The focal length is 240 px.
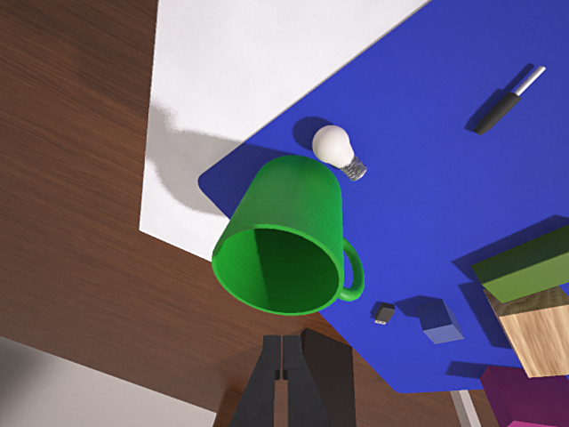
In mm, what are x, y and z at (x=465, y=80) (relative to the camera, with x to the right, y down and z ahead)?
(125, -92, 166)

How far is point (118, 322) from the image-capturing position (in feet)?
7.592

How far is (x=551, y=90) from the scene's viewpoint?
0.528 ft

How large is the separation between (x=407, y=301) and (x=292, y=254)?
0.179m

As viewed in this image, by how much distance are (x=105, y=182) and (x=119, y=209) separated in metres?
0.175

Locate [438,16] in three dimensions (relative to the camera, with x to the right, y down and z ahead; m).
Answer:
(0.096, -0.123, 0.150)

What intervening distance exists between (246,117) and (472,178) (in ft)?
0.654

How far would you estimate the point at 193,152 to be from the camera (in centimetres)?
23.8

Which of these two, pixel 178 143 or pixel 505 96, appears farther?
pixel 178 143

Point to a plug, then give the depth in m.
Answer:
(505, 104), 0.163 m

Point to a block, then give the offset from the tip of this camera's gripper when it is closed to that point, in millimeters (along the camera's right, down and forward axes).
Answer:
[527,267], offset (220, -15, 95)

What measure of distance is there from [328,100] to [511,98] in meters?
0.121

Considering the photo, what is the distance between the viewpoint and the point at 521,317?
0.241 meters

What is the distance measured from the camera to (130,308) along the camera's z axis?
2.098 m

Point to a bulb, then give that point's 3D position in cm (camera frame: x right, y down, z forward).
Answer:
(338,151), at (4.1, -4.7, 18.2)

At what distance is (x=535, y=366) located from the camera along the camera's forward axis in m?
0.285

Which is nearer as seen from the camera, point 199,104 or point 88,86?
point 199,104

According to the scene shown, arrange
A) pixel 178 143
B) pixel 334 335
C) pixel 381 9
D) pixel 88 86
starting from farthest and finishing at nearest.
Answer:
pixel 334 335
pixel 88 86
pixel 178 143
pixel 381 9

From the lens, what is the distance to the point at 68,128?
1132 mm

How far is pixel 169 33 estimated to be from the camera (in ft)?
0.597

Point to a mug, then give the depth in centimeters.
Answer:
(284,256), 23.7 centimeters
